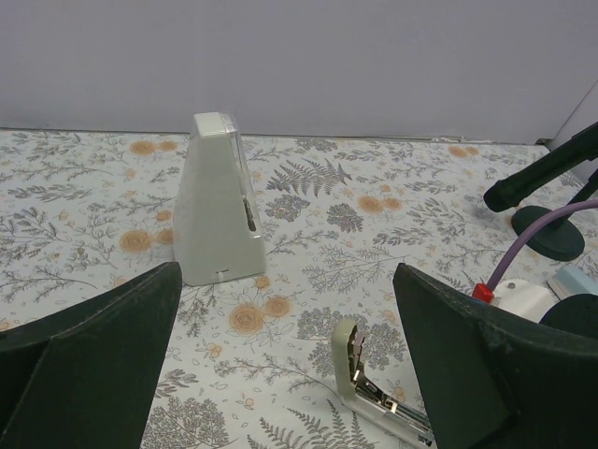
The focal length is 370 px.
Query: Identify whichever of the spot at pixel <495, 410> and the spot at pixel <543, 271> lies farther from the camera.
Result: the spot at pixel <543, 271>
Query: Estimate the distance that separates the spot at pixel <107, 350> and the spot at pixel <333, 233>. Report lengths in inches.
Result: 18.3 inches
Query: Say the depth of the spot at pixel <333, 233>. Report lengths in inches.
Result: 21.4 inches
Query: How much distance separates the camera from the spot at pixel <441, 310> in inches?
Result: 4.1 inches
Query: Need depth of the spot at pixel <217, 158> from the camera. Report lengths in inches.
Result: 13.5 inches
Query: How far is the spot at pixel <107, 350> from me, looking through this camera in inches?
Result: 3.6 inches
